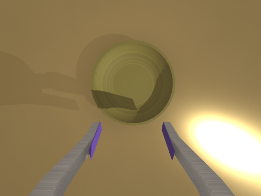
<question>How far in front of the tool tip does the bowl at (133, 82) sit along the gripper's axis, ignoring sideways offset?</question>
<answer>The bowl at (133, 82): 4.1 cm.</answer>
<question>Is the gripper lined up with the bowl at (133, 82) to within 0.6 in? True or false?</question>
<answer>False</answer>
